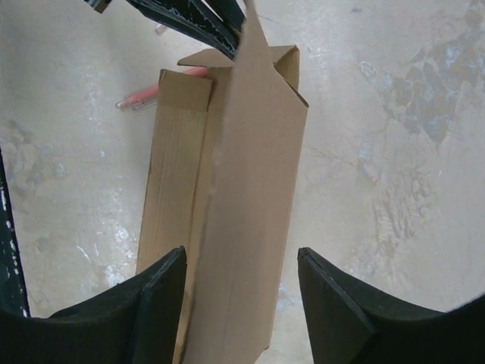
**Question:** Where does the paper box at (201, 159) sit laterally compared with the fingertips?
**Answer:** Left: 1.5 inches

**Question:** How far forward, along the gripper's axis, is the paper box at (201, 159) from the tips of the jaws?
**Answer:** 6.7 inches

